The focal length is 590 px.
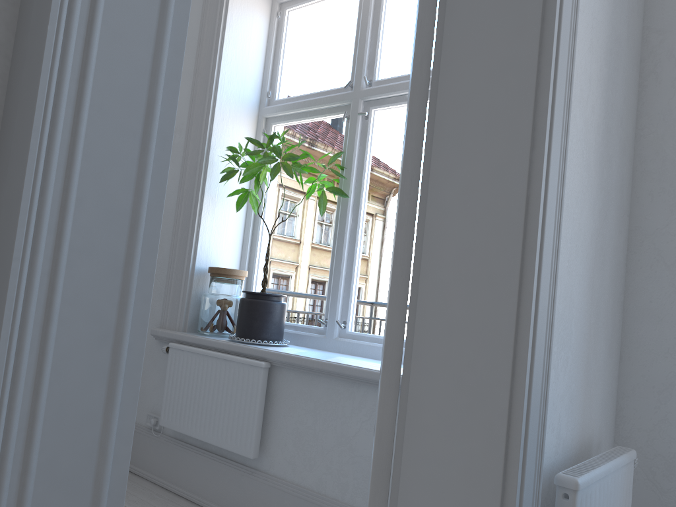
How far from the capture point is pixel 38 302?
1.21ft

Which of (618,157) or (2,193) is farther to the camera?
(618,157)

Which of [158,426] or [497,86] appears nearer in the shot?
[497,86]

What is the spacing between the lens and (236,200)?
9.70 ft

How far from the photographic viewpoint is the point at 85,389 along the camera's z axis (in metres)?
0.39

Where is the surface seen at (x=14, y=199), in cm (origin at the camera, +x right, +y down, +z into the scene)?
(-20, -4, 36)

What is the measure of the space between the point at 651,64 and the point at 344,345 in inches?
63.8

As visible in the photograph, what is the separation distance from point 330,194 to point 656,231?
58.1 inches

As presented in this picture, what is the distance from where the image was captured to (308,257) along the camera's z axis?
2.95 m

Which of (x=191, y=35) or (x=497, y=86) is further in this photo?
(x=191, y=35)

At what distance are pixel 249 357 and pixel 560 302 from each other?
1.59 meters

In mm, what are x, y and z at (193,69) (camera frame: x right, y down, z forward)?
(-783, -1019, 3163)

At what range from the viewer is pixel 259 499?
2.43 metres

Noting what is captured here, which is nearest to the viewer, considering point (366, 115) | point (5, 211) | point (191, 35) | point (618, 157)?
point (5, 211)

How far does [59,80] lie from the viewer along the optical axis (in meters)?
0.37

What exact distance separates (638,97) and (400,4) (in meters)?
1.42

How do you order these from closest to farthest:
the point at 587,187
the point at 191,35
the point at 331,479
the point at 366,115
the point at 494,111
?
the point at 494,111
the point at 587,187
the point at 331,479
the point at 366,115
the point at 191,35

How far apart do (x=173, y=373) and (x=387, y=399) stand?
191 centimetres

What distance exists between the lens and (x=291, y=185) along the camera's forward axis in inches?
122

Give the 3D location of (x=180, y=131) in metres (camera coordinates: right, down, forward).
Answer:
(-0.85, -0.68, 3.16)

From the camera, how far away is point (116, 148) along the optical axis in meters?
0.41

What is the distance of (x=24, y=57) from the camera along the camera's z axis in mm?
381

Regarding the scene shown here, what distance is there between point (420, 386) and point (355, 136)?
186 centimetres
